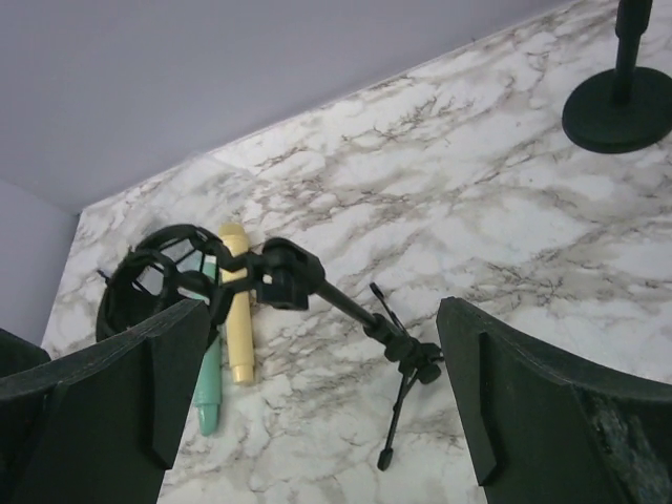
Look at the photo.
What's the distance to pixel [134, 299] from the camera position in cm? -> Roughly 24.4 centimeters
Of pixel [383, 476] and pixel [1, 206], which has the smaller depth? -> Pixel [383, 476]
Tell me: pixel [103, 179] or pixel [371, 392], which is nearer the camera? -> Pixel [371, 392]
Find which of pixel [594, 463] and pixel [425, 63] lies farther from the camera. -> Pixel [425, 63]
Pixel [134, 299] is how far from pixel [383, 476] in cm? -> Roughly 30.5 centimeters
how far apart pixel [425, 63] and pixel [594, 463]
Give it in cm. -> Roughly 65.3 centimeters
